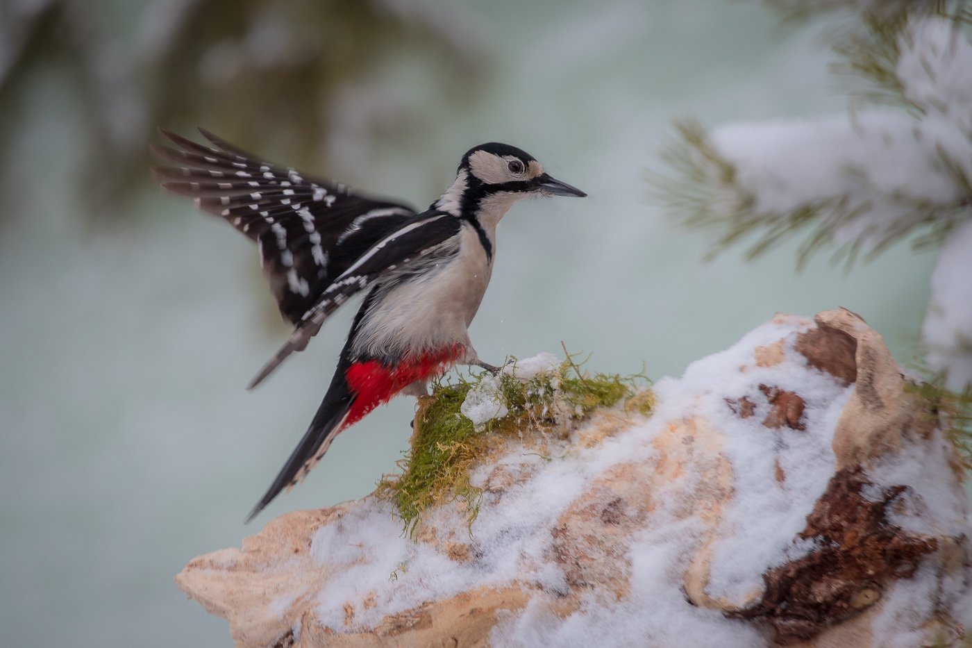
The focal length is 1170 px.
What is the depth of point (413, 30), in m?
0.670
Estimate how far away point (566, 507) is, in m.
0.452
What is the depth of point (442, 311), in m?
0.519
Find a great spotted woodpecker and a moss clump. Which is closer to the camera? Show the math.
Great spotted woodpecker: at (356, 260), depth ≈ 55.2 cm
Moss clump: at (469, 444), depth ≈ 48.8 cm
Compare the depths: 48.8 < 55.2
Closer: moss clump
